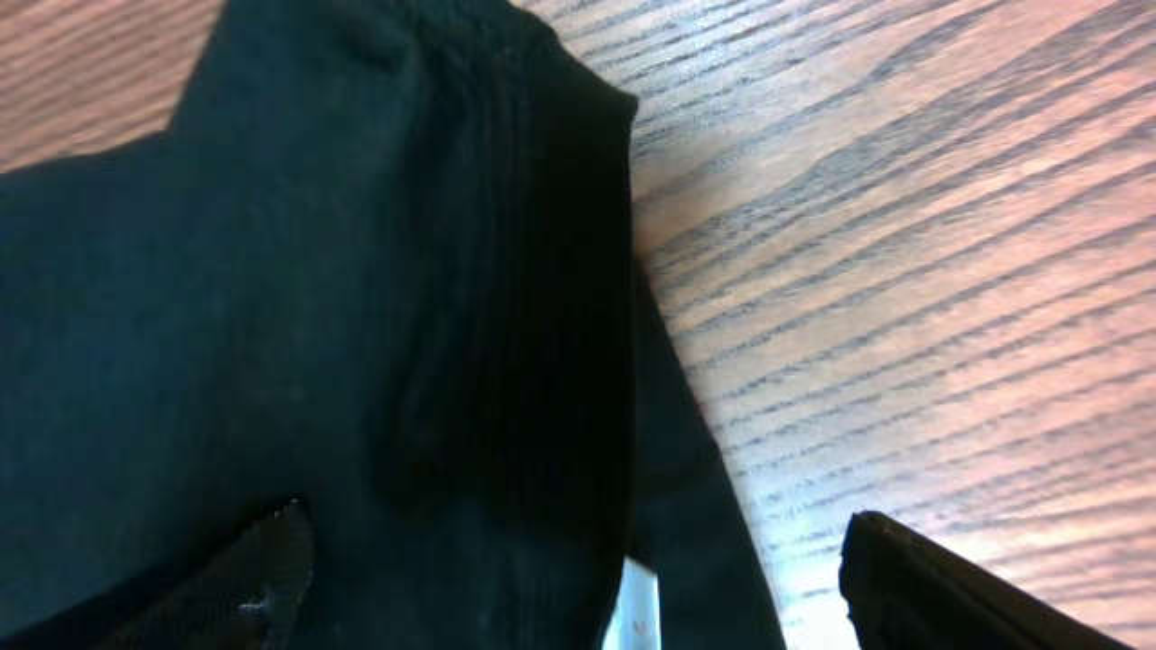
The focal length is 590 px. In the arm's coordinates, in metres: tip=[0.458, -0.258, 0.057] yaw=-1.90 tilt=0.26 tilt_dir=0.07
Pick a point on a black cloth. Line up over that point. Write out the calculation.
Black cloth: at (331, 318)
Where the gripper would land: (599, 412)
Gap right in the image ~ -0.065 m
Gap up in the image ~ 0.024 m
Image right, in the arm's axes = (cos(yaw), sin(yaw)) = (cos(-1.90), sin(-1.90)) = (-0.323, -0.946)
Image up, in the arm's axes = (-sin(yaw), cos(yaw)) = (0.946, -0.323)
Move = gap right * image right + gap up * image up = -0.065 * (-0.323, -0.946) + 0.024 * (0.946, -0.323) = (0.044, 0.054) m
Goal = tip + move = (0.458, -0.258) + (0.044, 0.054) = (0.502, -0.204) m
Distance to move = sqrt(0.044**2 + 0.054**2) = 0.070 m
Lined up before moving (within 0.02 m)? 0.070 >= 0.02, so no
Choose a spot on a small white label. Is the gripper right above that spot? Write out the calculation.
Small white label: at (633, 623)
Where the gripper would land: (599, 412)
Gap right in the image ~ 0.011 m
Gap up in the image ~ -0.060 m
Image right, in the arm's axes = (cos(yaw), sin(yaw)) = (cos(-1.90), sin(-1.90)) = (-0.323, -0.946)
Image up, in the arm's axes = (-sin(yaw), cos(yaw)) = (0.946, -0.323)
Move = gap right * image right + gap up * image up = 0.011 * (-0.323, -0.946) + (-0.060) * (0.946, -0.323) = (-0.060, 0.009) m
Goal = tip + move = (0.458, -0.258) + (-0.060, 0.009) = (0.398, -0.249) m
Distance to move = sqrt((-0.060)**2 + 0.009**2) = 0.061 m
Lined up (within 0.02 m)? 0.061 >= 0.02, so no
